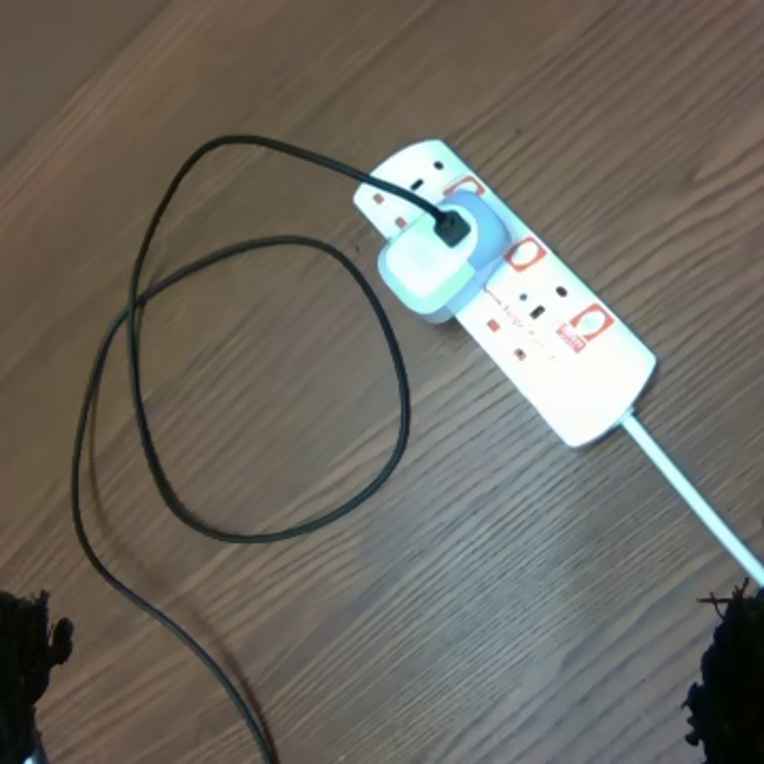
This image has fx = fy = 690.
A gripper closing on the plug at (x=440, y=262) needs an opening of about 6.6 centimetres.
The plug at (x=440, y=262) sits 36.4 centimetres from the camera.
